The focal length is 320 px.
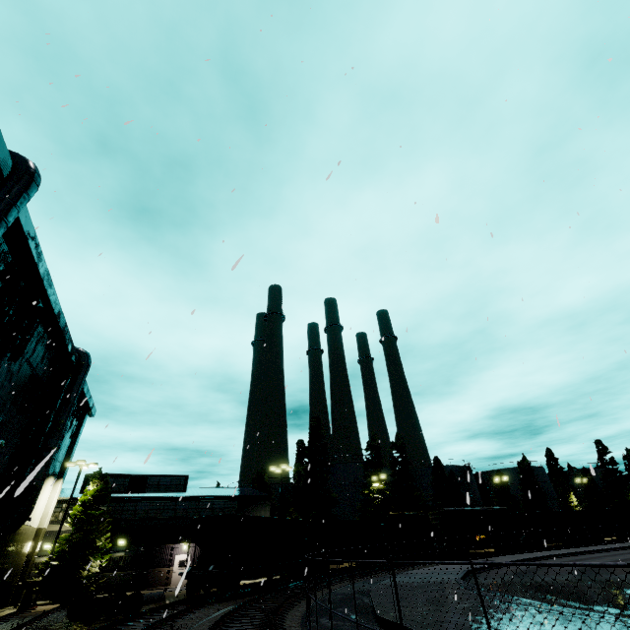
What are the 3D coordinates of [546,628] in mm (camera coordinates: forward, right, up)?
(8977, 6606, -8934)

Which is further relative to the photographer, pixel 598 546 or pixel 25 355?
pixel 598 546

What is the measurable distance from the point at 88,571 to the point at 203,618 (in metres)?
20.2

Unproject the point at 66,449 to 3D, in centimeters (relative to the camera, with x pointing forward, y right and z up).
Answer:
(3038, -2397, -1296)

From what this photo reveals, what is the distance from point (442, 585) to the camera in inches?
725

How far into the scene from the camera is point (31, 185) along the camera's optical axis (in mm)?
12867

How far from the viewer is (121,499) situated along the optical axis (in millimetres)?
32781

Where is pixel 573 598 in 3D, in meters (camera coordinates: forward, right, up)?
(13.85, 11.36, -12.49)

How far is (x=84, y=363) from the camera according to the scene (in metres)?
25.0

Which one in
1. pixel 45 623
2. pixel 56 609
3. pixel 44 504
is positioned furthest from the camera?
pixel 44 504

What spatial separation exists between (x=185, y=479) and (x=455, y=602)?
34219 mm

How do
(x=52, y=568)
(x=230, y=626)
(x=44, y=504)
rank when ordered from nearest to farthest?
(x=230, y=626)
(x=52, y=568)
(x=44, y=504)

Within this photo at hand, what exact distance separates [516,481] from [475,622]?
73.9 metres

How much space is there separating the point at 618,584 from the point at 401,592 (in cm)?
1131

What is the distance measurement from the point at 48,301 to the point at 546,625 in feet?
86.8

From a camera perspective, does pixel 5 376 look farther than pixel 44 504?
No

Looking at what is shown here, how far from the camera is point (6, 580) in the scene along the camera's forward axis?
75.1 feet

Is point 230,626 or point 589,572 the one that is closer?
point 230,626

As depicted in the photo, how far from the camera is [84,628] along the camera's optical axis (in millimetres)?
14586

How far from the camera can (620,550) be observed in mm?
35844

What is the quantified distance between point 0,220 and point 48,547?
3286 cm

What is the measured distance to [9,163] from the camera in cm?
1275

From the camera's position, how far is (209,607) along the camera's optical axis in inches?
661
